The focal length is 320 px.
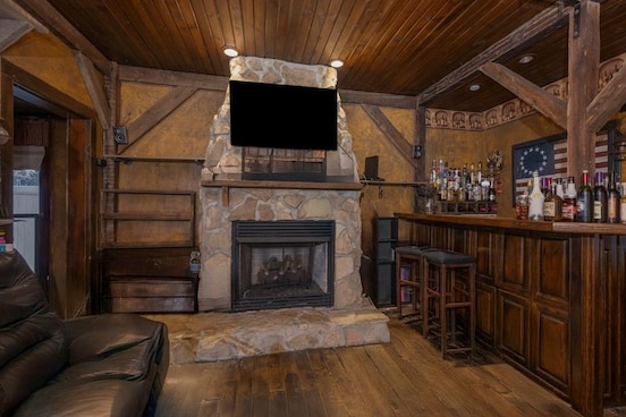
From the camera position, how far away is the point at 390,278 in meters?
4.00

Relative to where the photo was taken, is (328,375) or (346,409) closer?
(346,409)

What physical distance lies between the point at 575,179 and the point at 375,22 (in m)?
1.88

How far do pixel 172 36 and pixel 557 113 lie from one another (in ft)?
10.6

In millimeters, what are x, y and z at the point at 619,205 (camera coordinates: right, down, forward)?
(1849, -17, 1858)

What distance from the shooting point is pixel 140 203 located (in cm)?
380

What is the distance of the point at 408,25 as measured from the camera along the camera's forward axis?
8.50ft

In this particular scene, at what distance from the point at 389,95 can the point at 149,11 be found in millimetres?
2898

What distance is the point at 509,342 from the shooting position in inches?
99.3

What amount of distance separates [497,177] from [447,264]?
7.71 ft

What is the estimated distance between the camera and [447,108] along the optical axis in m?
4.46

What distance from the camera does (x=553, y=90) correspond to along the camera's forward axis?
3.52 metres

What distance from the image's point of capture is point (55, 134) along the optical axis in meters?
3.28

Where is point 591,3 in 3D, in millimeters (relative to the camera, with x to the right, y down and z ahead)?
(1842, -1353, 2040)

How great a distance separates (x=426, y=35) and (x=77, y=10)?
2.79 meters

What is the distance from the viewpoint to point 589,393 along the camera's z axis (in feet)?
6.14

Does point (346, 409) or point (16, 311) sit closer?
point (16, 311)

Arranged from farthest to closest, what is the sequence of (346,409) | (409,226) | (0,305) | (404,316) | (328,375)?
1. (409,226)
2. (404,316)
3. (328,375)
4. (346,409)
5. (0,305)

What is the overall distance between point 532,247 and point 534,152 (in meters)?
2.04

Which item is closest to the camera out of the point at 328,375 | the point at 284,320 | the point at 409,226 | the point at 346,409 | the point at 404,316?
the point at 346,409

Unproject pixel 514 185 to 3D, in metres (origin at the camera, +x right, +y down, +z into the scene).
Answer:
(2.62, -0.30, 4.07)

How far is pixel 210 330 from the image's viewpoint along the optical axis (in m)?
2.82

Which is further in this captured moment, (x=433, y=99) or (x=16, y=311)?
(x=433, y=99)
